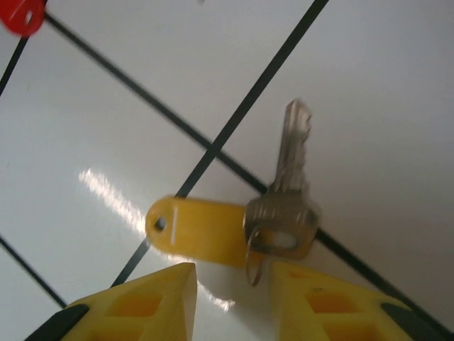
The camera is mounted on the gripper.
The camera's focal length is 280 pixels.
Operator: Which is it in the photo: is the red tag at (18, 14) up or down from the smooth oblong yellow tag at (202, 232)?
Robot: Up
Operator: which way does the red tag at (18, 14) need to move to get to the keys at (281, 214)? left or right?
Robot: Right
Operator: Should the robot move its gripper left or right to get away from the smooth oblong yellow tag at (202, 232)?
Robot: Right
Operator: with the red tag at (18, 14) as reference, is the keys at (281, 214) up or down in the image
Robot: Down
